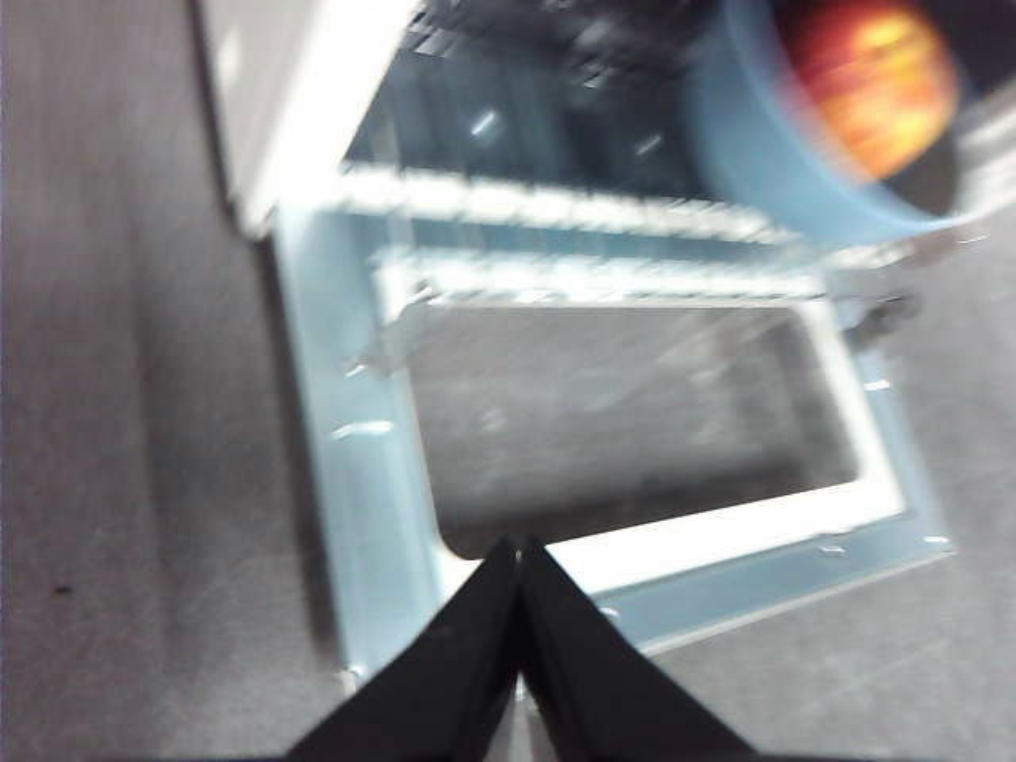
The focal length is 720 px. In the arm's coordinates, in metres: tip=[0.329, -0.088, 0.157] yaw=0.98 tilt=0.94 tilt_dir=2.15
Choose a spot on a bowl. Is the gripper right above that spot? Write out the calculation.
Bowl: at (761, 157)
Going straight down, the gripper lands at: (363, 634)
Gap right in the picture: about 0.115 m
Gap up in the picture: about 0.166 m
Picture right, in the arm's axes = (cos(yaw), sin(yaw)) = (cos(0.98), sin(0.98)) = (0.557, 0.830)
Picture up, in the arm's axes = (-sin(yaw), cos(yaw)) = (-0.830, 0.557)
Move = gap right * picture right + gap up * picture up = 0.115 * (0.557, 0.830) + 0.166 * (-0.830, 0.557) = (-0.074, 0.188) m
Goal = tip + move = (0.329, -0.088) + (-0.074, 0.188) = (0.255, 0.100) m
Length of the move = sqrt((-0.074)^2 + 0.188^2) = 0.202 m
Lined up (within 0.02 m)? 0.202 >= 0.02, so no
